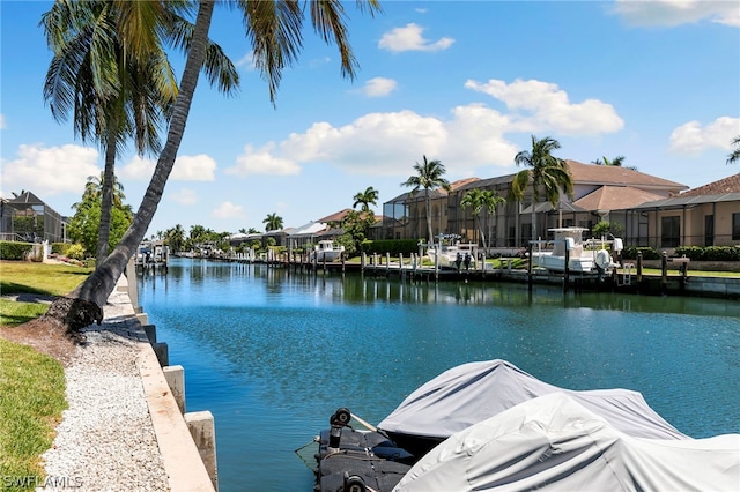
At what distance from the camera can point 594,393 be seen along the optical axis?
8.38 metres

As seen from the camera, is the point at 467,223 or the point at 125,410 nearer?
the point at 125,410

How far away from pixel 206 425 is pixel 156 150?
19.2 metres

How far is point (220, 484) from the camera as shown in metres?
9.10

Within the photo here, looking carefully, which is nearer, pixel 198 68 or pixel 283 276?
pixel 198 68

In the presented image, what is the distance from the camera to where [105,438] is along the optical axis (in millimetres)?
6750

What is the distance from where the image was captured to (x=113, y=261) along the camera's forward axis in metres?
13.7

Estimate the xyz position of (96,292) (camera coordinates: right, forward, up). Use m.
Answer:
(-6.14, 13.19, -1.05)

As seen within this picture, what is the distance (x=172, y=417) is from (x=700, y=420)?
1080cm

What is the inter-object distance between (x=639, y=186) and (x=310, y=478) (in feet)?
206

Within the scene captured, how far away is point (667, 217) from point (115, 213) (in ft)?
149

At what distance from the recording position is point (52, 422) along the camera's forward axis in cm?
708

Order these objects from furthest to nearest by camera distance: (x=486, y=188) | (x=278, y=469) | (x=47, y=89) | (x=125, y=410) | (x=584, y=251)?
1. (x=486, y=188)
2. (x=584, y=251)
3. (x=47, y=89)
4. (x=278, y=469)
5. (x=125, y=410)

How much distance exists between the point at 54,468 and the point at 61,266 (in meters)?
38.5

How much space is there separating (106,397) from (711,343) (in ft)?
70.1

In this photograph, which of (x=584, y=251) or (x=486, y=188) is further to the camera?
(x=486, y=188)

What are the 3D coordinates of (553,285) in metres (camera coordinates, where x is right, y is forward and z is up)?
(14.62, 46.81, -3.18)

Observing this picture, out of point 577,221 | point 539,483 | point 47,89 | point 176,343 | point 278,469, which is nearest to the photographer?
point 539,483

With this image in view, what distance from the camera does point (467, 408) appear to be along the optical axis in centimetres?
827

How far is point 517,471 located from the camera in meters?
5.13

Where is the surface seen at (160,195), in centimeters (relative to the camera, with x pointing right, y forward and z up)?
(-494, 1380, 118)

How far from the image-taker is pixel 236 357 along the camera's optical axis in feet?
61.6

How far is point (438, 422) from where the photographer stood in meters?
8.27
